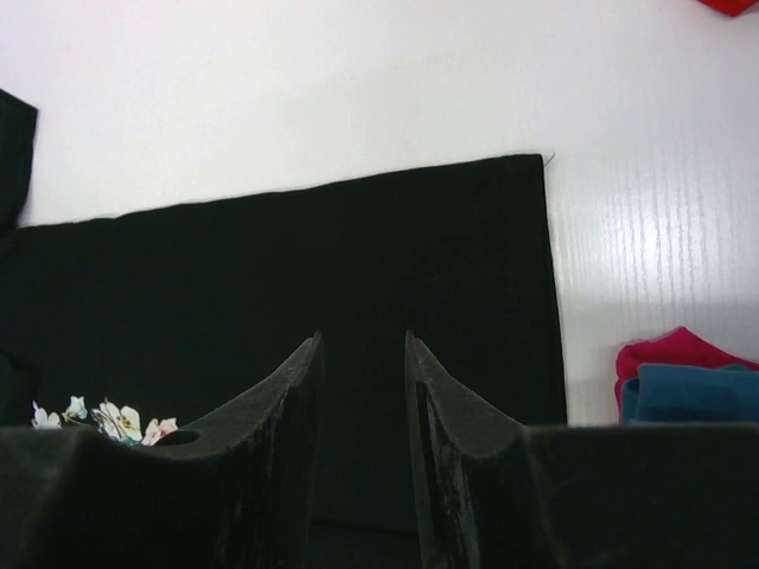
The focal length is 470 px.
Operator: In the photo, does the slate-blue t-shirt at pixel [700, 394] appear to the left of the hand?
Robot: No
